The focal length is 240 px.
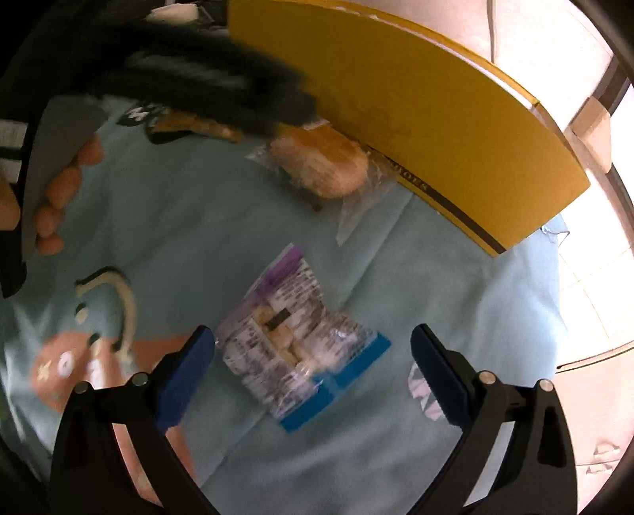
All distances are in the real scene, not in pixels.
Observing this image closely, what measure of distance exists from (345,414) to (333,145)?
16.3 centimetres

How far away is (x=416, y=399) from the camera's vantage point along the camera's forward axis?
118mm

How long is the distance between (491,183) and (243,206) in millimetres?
174

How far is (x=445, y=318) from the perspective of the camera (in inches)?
5.64

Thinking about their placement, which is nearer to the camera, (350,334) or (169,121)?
(350,334)

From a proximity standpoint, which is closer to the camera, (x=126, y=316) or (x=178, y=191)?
(x=126, y=316)

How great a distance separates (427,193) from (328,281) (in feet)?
0.365

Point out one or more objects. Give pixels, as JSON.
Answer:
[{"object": "bun wrapper", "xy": [357, 190]}]

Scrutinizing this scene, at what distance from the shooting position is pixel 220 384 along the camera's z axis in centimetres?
10.9

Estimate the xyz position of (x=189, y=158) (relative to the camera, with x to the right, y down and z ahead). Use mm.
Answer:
(-101, -82, 168)

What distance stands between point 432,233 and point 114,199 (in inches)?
9.94

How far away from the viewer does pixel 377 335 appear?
11.3 cm

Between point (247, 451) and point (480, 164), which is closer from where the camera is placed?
point (247, 451)

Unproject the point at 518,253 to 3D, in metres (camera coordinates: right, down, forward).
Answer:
(0.204, -0.005, 0.179)

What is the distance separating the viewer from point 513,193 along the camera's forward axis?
0.123 m

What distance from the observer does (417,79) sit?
0.111m

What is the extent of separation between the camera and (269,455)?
95mm

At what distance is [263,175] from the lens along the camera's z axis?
16.9cm
